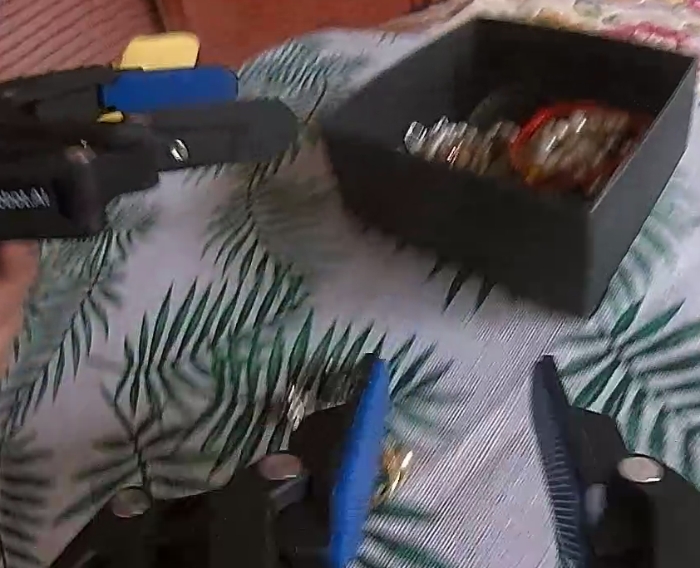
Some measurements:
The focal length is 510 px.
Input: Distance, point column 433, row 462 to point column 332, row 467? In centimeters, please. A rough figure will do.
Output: 9
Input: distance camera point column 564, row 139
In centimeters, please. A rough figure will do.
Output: 19
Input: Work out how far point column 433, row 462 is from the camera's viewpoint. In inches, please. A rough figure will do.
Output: 6
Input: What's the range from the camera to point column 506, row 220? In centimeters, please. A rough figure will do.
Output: 16
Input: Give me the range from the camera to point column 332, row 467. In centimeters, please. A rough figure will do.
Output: 8
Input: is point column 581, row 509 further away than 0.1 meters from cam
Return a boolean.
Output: false
